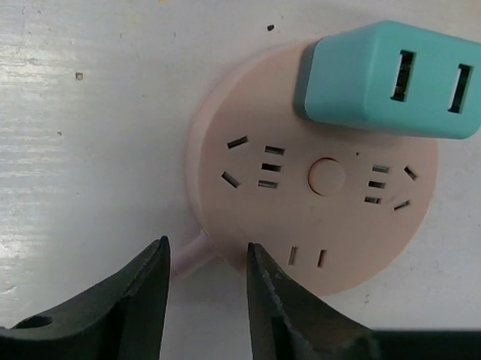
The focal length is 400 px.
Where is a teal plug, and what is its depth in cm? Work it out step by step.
Location: (396, 80)
Edge pixels: (387, 131), (404, 24)
Apparent span = √((404 - 387)² + (131 - 24)²) = 108 px
True span ≈ 2.7 cm
Depth = focal length · true span / apparent span = 400 · 2.7 / 108 = 10.0 cm
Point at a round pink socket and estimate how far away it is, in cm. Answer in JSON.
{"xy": [317, 174], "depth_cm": 15.0}
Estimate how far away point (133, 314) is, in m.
0.09
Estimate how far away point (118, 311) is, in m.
0.08
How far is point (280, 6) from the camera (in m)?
0.17
